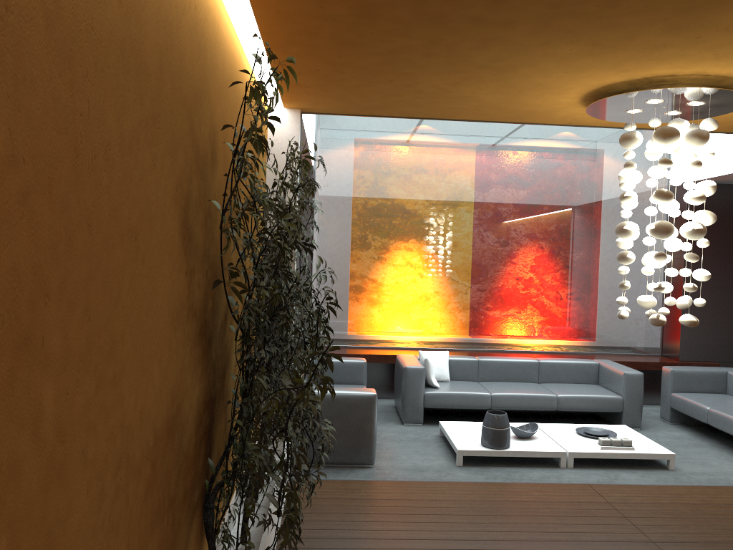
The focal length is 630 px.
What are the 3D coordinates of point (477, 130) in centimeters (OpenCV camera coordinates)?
(153, -199, 876)

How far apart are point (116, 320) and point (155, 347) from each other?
0.39 m

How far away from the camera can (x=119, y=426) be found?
5.47 ft

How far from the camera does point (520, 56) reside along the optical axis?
11.6 feet

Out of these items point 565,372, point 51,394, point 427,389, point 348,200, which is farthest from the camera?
point 348,200

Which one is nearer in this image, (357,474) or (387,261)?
(357,474)

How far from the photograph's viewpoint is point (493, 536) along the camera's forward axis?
14.0ft

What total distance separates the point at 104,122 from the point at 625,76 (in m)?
3.33

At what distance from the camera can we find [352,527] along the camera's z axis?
14.2ft

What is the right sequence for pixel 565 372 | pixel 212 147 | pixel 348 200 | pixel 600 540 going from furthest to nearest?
pixel 348 200 > pixel 565 372 > pixel 600 540 > pixel 212 147

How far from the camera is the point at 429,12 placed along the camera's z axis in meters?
2.97

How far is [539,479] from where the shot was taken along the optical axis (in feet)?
17.9

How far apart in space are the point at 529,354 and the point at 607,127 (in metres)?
4.12

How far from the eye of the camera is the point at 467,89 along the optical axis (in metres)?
4.26

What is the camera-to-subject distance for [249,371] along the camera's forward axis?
2888 mm

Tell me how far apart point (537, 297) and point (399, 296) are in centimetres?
194

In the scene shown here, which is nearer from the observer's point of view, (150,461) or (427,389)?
(150,461)

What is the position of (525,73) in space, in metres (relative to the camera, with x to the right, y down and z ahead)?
(0.97, -1.23, 3.86)

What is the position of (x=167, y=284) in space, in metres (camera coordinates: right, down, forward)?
(-0.66, 0.03, 2.11)

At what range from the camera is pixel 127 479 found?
1.75 metres

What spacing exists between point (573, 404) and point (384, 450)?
239 cm

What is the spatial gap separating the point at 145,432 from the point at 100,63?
41.7 inches

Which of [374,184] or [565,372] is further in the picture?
[374,184]
